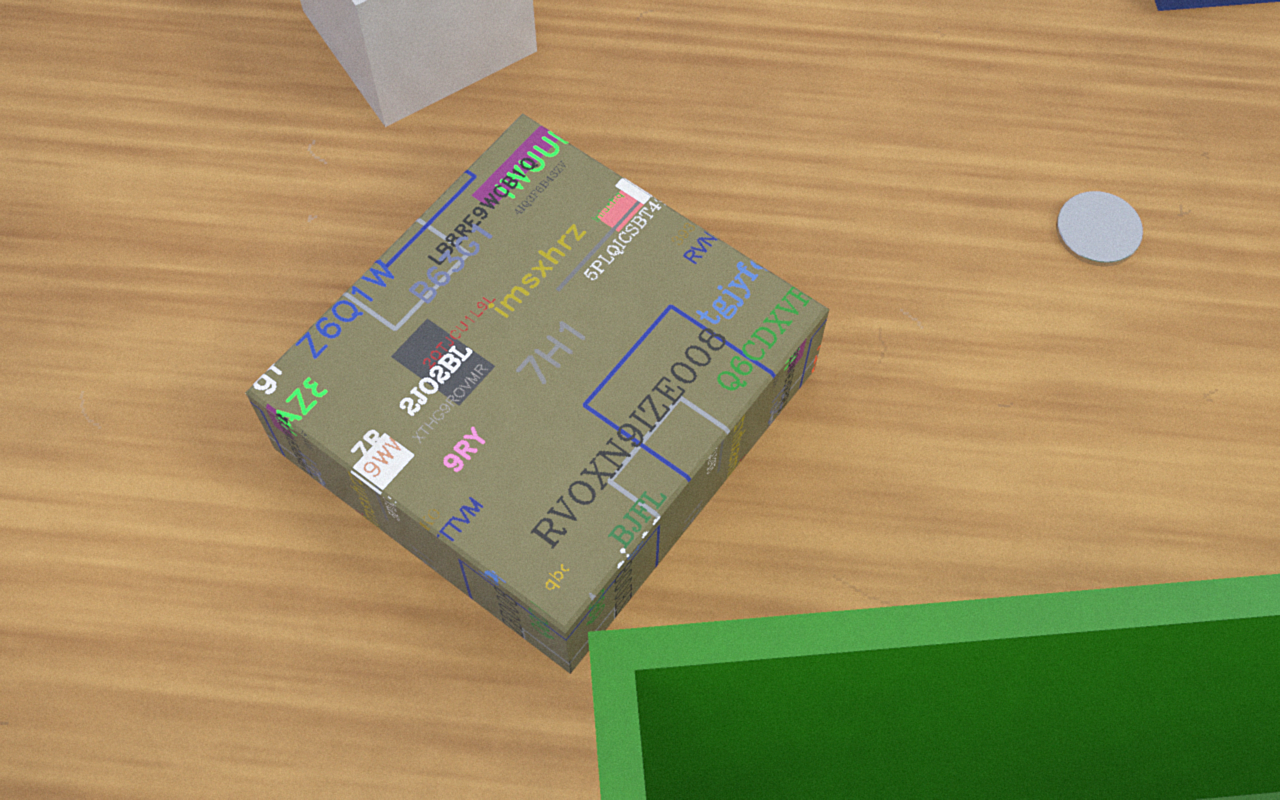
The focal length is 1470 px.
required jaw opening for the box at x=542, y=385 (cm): 8
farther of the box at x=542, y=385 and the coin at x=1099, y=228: coin
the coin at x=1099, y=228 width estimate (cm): 2
